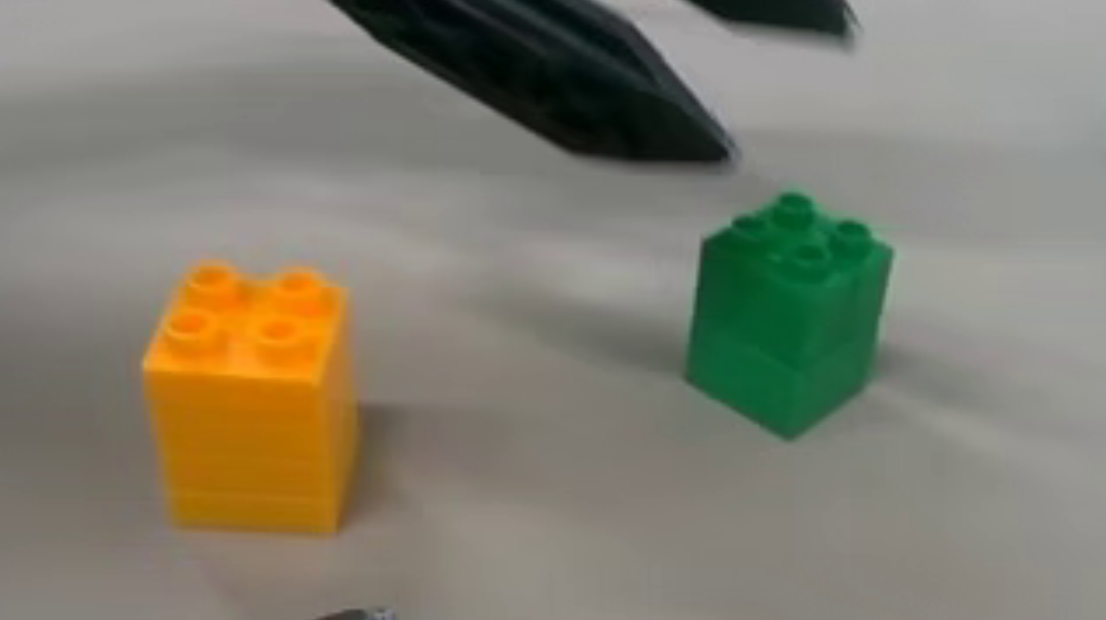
Would the green cube at (785, 327) be narrow enough to fit between fingers spread 99 millimetres apart? (yes/no) Yes.
Does the green cube at (785, 327) need to be pushed right or left to be horizontally centred in the photo? Left.
